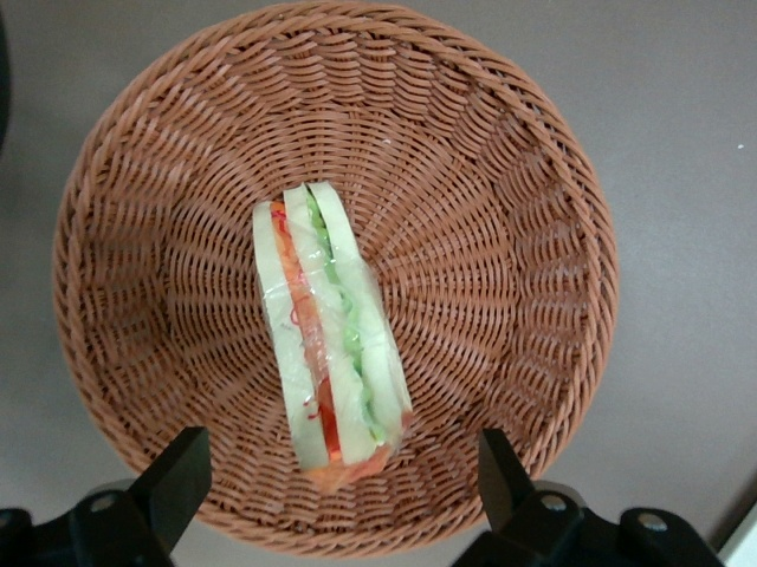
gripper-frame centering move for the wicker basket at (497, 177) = right 3 inches; up 4 inches
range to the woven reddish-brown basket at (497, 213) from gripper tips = 6 inches
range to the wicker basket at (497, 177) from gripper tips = 7 inches
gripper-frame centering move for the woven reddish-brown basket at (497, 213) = right 3 inches; up 3 inches
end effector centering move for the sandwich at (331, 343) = left 0 inches; up 1 inch
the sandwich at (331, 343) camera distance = 8 inches
